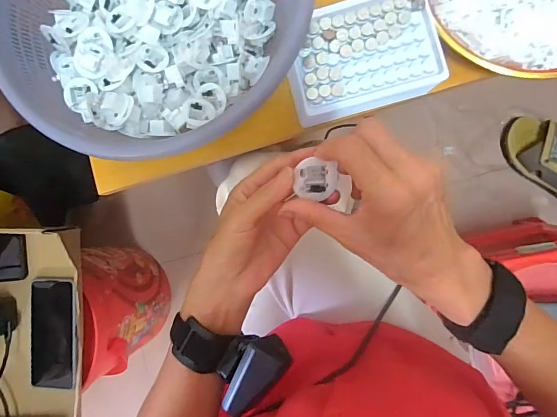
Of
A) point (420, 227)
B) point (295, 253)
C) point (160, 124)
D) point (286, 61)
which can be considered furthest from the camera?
point (295, 253)

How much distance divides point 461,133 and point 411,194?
29.55 inches

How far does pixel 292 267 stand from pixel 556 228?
70.3cm

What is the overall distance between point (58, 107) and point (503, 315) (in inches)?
15.36

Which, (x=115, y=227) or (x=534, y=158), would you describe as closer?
(x=534, y=158)

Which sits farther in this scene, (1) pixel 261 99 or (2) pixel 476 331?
(1) pixel 261 99

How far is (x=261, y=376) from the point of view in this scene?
0.30 meters

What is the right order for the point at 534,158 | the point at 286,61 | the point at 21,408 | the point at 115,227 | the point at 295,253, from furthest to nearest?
1. the point at 115,227
2. the point at 534,158
3. the point at 21,408
4. the point at 295,253
5. the point at 286,61

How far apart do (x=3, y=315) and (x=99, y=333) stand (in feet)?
0.51

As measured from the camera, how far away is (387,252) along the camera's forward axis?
0.876 ft

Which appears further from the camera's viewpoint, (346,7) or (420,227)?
(346,7)

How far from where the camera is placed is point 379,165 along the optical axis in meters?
0.25

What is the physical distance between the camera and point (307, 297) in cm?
45.0

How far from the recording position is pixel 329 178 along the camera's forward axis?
0.964 ft

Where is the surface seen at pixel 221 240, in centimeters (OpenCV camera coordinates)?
(-4.4, 2.5, 29.4)

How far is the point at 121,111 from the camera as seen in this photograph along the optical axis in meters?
0.36

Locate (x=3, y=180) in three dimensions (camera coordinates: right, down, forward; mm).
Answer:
(-549, -55, 732)

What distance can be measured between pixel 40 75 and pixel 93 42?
0.06 meters

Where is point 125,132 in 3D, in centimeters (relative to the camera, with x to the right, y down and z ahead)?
(-15.4, -7.7, 37.8)

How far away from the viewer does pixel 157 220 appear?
0.92 m

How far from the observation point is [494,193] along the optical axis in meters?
0.91

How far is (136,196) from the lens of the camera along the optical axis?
0.89 metres
